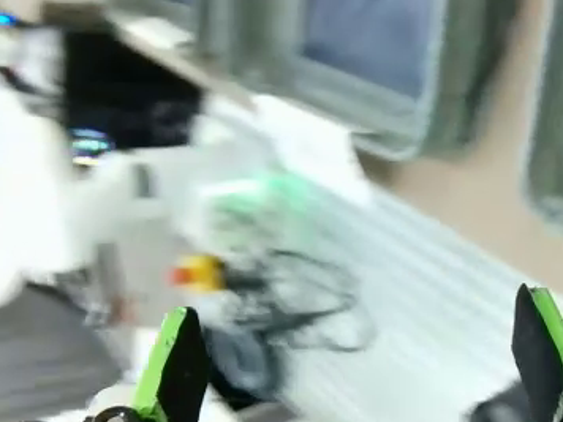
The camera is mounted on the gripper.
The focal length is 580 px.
lens-to-spot at (271, 392) distance ... 816 mm
dist the spot at (217, 116) to the spot at (173, 190) ... 174 mm
the spot at (285, 321) depth from viewpoint ... 784 mm
the spot at (173, 190) range from camera ... 747 mm
the spot at (217, 116) range from camera ... 868 mm
farther item, the spot at (256, 346) vs the spot at (491, 46) ... the spot at (256, 346)
